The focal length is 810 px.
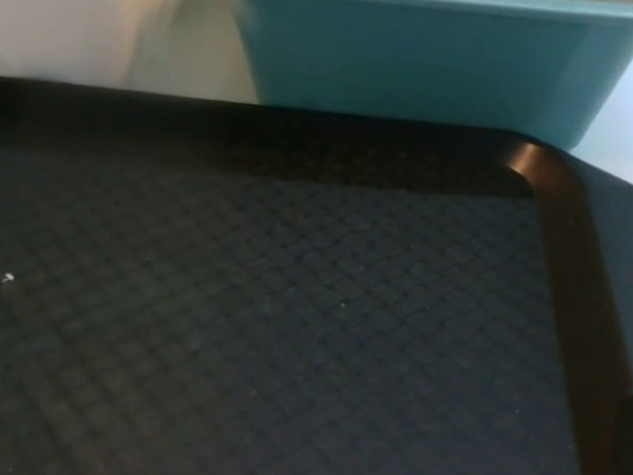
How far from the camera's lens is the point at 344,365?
29.0 centimetres

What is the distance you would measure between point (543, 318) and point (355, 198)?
0.341 feet

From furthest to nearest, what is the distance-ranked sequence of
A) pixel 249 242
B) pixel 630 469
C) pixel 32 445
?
pixel 249 242
pixel 32 445
pixel 630 469

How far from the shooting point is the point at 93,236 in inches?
13.54

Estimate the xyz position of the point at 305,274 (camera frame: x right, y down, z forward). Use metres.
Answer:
(-0.004, 0.015, 0.327)

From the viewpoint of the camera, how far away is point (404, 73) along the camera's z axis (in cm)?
37.6

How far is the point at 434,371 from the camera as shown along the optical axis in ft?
0.943

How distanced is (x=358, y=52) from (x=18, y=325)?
0.602ft

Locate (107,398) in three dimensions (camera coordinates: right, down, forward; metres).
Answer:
(-0.069, 0.054, 0.278)

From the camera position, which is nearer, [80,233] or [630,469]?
[630,469]

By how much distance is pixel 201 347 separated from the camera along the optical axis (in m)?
0.296

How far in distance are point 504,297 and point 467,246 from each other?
0.107ft

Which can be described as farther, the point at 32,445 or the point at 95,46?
the point at 95,46

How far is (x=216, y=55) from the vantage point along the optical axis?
1.560 ft

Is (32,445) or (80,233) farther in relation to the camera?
(80,233)

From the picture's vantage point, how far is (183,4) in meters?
0.525

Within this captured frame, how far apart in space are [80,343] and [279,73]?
163 millimetres

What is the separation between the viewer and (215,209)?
35.9 centimetres

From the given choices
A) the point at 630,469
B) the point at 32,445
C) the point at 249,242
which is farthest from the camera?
the point at 249,242

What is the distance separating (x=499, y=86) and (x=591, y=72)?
4.2cm

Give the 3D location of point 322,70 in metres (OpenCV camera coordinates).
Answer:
(0.003, -0.079, 0.383)

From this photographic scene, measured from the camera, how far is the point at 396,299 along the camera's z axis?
316 millimetres

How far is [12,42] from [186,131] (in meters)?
0.088
